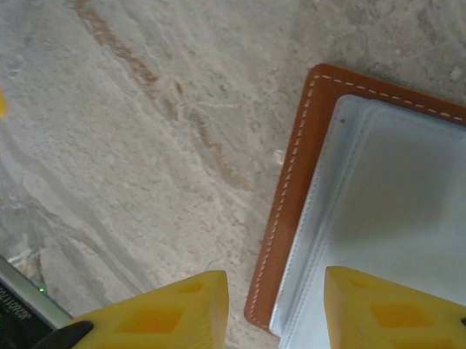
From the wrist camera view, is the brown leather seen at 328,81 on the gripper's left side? no
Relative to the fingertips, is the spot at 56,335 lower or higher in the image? The spot at 56,335 is lower in the image.
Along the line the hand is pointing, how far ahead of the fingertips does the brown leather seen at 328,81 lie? Around 2.3 centimeters forward.
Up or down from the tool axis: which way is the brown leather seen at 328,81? Shift up.
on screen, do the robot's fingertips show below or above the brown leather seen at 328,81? The robot's fingertips appear below the brown leather seen at 328,81 in the 2D image.
